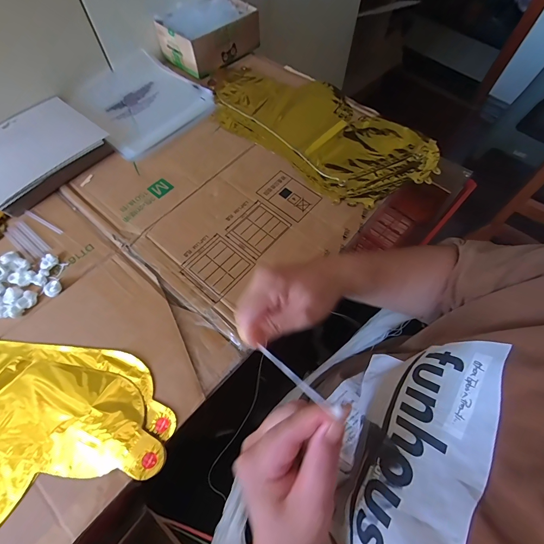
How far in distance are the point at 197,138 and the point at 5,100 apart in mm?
365

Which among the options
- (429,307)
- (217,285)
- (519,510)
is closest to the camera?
(519,510)

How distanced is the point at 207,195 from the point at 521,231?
39.83 inches

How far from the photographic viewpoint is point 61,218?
19.05 inches

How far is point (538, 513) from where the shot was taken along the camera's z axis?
0.541ft

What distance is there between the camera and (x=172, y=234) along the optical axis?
46.4 cm

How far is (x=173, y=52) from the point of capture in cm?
64.9

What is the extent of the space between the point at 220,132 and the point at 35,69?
0.348 metres

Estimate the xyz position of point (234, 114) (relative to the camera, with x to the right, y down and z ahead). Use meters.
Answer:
(-0.073, -0.308, 0.596)

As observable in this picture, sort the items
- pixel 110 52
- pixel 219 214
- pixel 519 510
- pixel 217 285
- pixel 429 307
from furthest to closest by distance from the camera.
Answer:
pixel 110 52
pixel 219 214
pixel 217 285
pixel 429 307
pixel 519 510

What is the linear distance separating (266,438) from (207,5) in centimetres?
84.7

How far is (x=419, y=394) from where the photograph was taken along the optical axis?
0.263m

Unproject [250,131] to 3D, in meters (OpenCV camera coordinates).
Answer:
(-0.041, -0.265, 0.573)

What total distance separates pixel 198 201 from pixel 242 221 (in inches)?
3.15

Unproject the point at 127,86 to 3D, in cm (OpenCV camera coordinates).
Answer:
(-30.9, -39.9, 65.2)

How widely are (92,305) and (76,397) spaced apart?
0.117 m

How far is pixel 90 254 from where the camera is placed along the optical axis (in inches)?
17.77

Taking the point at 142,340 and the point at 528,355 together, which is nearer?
the point at 528,355

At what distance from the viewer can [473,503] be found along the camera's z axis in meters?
0.193

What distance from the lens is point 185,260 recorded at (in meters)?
0.448

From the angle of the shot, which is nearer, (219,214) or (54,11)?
(219,214)

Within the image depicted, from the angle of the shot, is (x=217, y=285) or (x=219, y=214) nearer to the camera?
(x=217, y=285)

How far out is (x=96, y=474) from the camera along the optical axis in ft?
1.060
